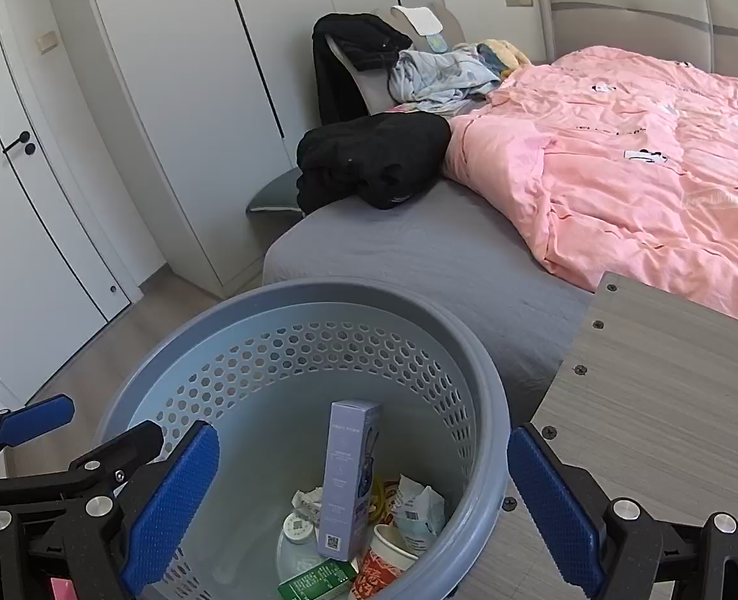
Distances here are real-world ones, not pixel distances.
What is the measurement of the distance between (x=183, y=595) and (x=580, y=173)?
745 millimetres

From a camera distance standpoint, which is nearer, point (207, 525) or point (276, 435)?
point (207, 525)

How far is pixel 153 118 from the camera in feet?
3.489

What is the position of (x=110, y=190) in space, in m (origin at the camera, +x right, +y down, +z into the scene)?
(-1.175, -0.515, 1.469)

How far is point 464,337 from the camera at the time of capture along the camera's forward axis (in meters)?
0.224

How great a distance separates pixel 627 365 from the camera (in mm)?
204

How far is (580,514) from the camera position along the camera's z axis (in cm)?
6.4

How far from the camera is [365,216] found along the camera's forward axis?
28.32 inches

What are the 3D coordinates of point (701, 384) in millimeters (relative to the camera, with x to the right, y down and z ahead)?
(207, 49, 176)

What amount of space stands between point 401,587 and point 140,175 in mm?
1593

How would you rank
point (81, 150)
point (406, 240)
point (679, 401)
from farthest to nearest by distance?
point (81, 150)
point (406, 240)
point (679, 401)

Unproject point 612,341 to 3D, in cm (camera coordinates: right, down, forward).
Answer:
(15.9, 2.5, 22.2)

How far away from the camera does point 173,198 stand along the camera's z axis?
1.221 metres

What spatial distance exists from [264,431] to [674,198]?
67.6cm

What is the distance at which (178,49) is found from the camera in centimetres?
102.7

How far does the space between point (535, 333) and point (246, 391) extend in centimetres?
31.5

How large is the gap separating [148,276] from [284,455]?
171.8 cm

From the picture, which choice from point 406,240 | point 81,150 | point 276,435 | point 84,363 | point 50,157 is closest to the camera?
point 276,435

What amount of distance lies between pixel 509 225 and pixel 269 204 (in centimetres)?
100.2

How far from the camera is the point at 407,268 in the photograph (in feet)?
1.857

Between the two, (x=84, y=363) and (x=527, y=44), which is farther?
(x=527, y=44)

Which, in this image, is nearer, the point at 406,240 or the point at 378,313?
the point at 378,313

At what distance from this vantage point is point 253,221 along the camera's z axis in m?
1.504
